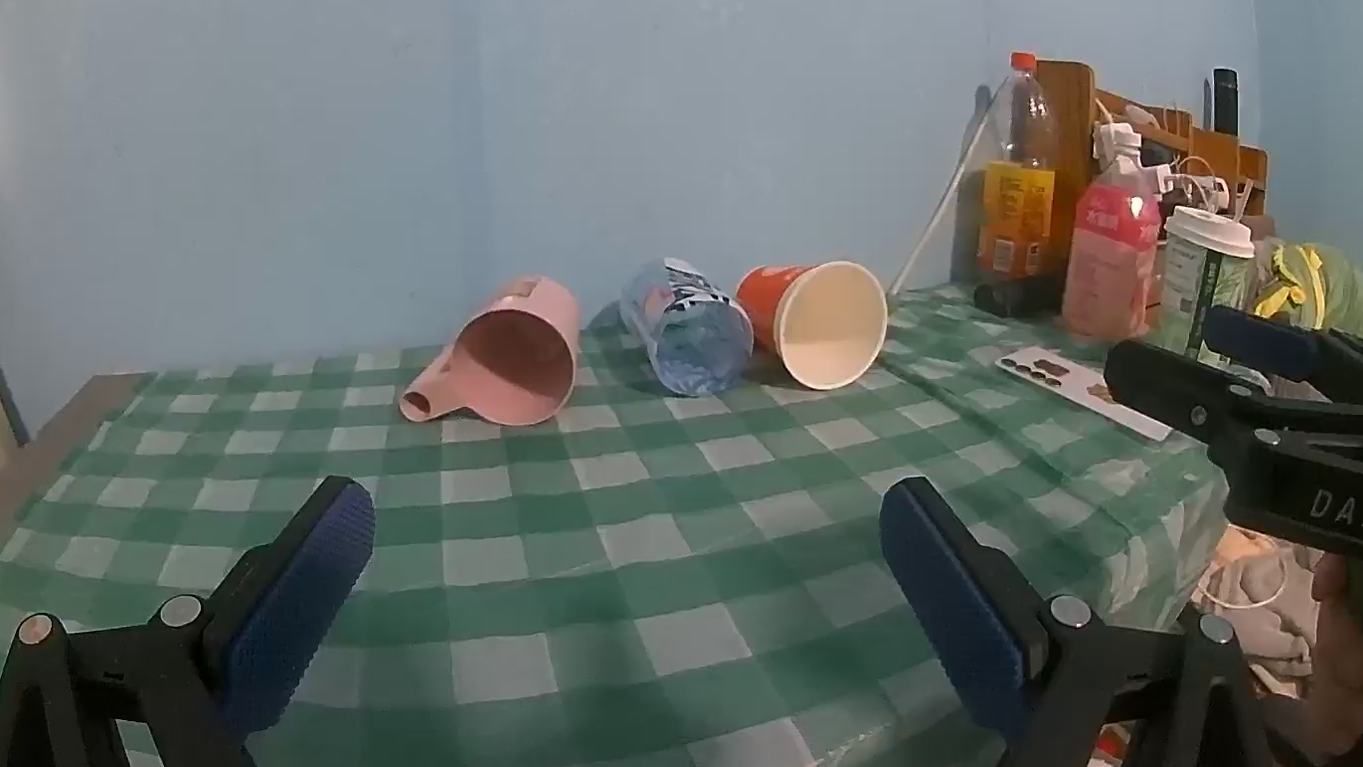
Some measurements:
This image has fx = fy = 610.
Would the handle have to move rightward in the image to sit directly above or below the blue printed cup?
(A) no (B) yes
(B)
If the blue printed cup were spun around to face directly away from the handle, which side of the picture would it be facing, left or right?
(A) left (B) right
(B)
